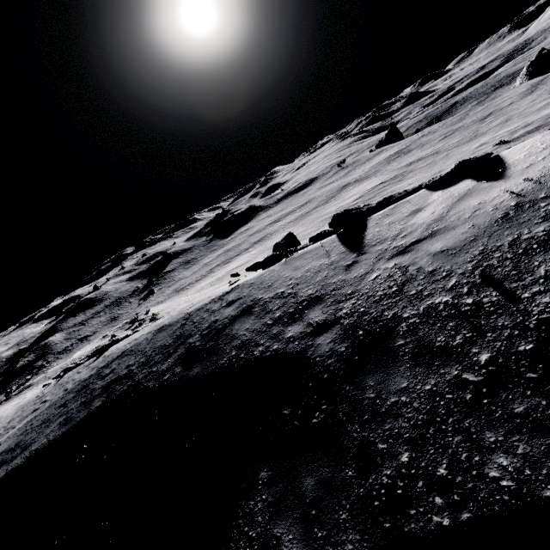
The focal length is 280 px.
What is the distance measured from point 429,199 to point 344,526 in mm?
6947

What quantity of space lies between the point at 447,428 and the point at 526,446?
1.96 ft

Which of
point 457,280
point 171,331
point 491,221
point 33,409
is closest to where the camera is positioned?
point 457,280

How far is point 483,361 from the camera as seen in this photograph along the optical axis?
2.95 meters

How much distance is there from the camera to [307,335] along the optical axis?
5234 millimetres

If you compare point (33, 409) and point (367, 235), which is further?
point (33, 409)

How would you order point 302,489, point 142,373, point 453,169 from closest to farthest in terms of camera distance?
point 302,489 → point 453,169 → point 142,373

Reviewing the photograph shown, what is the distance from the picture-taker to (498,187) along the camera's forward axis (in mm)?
5094

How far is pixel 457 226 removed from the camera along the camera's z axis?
4.91 metres

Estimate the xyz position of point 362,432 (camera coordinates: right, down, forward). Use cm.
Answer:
(104, 188, 329)

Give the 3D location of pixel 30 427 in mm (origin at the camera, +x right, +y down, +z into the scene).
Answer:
(-10051, 6271, 11305)

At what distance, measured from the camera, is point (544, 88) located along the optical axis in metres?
52.4

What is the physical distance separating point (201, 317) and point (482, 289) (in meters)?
7.58

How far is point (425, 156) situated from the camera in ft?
179

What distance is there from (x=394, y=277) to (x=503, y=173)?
318 cm

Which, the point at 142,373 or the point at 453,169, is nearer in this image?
the point at 453,169

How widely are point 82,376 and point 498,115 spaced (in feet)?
248

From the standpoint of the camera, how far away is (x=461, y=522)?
2.25m

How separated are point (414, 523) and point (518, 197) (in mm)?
4794

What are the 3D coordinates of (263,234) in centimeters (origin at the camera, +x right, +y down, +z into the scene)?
(-324, -1139, 7675)

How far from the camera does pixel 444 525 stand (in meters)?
2.30

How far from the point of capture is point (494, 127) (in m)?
46.6

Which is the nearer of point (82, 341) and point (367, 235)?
point (367, 235)
